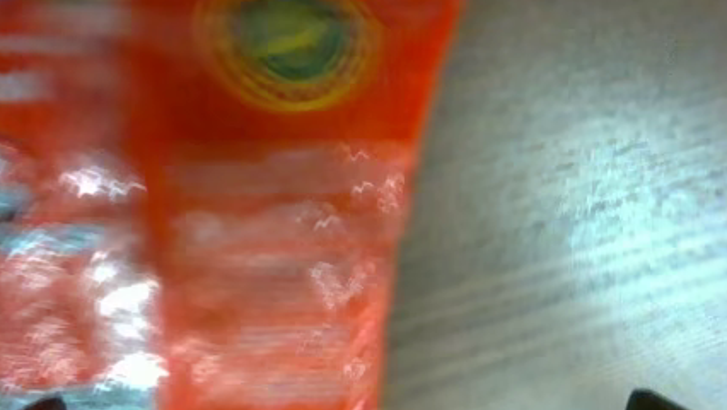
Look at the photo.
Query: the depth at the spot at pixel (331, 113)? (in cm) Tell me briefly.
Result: Around 11.7 cm.
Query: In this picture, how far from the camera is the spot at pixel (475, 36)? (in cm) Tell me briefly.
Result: 13.6 cm from the camera.
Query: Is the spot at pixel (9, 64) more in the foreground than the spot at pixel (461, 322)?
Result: Yes.
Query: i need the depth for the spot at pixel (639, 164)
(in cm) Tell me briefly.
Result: The spot at pixel (639, 164) sits about 16.1 cm away.
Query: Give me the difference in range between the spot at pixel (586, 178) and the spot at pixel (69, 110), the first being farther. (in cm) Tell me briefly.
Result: Around 4.5 cm, I think.
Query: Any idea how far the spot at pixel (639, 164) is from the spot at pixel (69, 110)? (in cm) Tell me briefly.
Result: Straight line: 14.8 cm.
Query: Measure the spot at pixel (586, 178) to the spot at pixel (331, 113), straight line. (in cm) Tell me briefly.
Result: Close to 8.2 cm.
